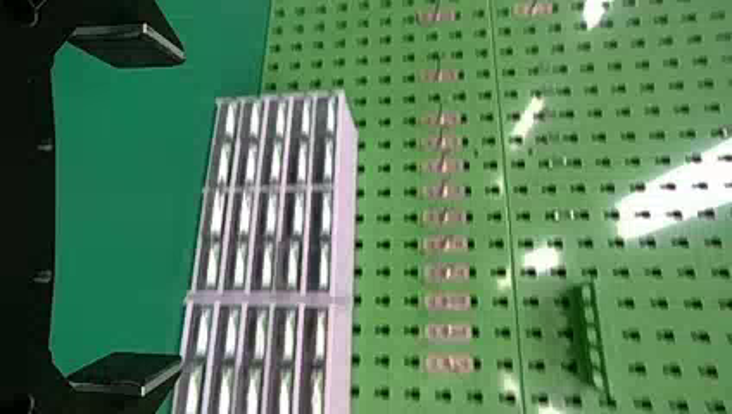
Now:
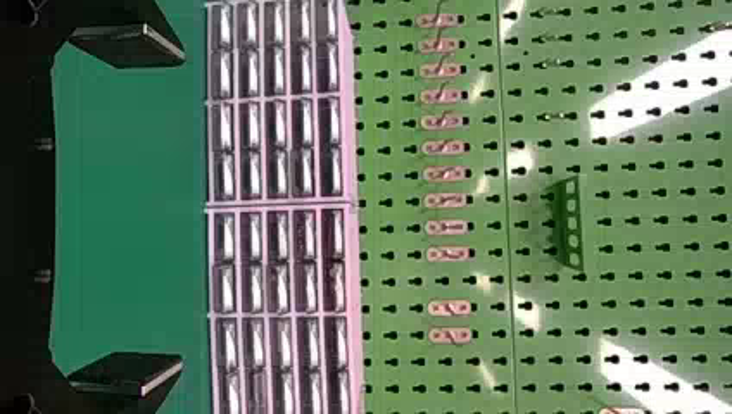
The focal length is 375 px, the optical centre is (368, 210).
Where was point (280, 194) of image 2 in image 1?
[264, 287]
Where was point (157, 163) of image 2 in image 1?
[135, 249]
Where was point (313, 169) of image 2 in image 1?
[300, 263]
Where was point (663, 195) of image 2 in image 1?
[699, 307]
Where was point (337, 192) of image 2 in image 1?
[323, 289]
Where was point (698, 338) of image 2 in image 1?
out of view
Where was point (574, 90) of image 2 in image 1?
[583, 189]
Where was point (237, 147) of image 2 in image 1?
[226, 235]
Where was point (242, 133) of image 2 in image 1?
[233, 222]
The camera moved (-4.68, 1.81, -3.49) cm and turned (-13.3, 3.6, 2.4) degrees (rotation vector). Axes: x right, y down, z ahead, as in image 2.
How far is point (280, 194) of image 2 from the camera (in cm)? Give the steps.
In image 1: (264, 287)
Lens distortion: small
Corrected for the turn = (264, 287) rotated by (13.3, -3.6, -2.4) degrees = (242, 204)
Disparity in x = 242 - 280 = -38 px
Pixels from centre = 242 - 368 = -126 px
Depth = (focal length × move right - pixels from centre × move ahead) / disparity = (375 × (-4.68) - (-126) × (-3.49)) / (-38) = (-1755 - 439.74) / (-38) = -2194.74 / (-38) = 57.8 cm
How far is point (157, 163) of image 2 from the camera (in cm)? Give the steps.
In image 1: (135, 249)
Lens distortion: small
Corrected for the turn = (135, 249) rotated by (13.3, -3.6, -2.4) degrees = (101, 172)
Disparity in x = 101 - 157 = -56 px
Pixels from centre = 101 - 368 = -267 px
Depth = (focal length × move right - pixels from centre × move ahead) / disparity = (375 × (-4.68) - (-267) × (-3.49)) / (-56) = (-1755 - 931.83) / (-56) = -2686.83 / (-56) = 48.0 cm
